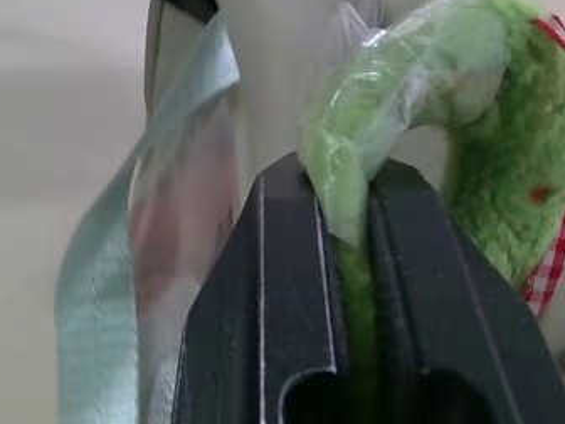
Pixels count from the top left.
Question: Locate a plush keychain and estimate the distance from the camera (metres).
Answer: (471, 100), 0.09 meters

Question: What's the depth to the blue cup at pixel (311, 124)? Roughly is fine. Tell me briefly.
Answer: I don't see any blue cup in this image.

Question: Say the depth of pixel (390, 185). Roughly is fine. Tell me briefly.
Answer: Pixel (390, 185) sits about 0.08 meters away.

